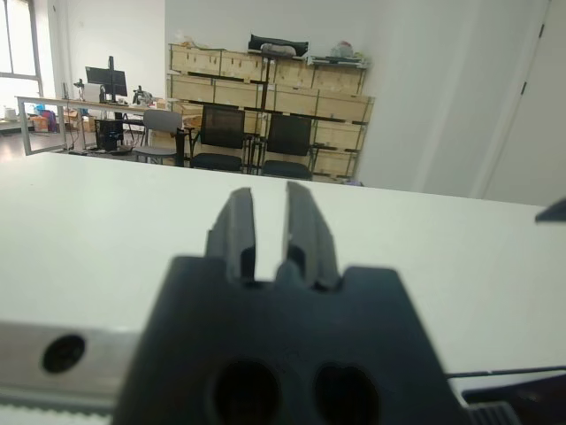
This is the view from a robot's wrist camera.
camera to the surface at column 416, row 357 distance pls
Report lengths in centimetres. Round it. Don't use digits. Four centimetres.
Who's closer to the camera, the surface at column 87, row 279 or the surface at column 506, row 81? The surface at column 87, row 279.
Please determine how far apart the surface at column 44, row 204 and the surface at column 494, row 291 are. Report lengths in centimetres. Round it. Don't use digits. Sixty centimetres.
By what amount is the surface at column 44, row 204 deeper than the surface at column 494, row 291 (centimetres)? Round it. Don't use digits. Seven centimetres.
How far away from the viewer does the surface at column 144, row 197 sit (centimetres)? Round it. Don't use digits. Forty-five centimetres.
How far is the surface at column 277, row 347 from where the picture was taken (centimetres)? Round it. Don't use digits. Four centimetres.
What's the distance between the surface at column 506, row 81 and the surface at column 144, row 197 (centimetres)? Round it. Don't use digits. Two hundred sixty-seven centimetres.
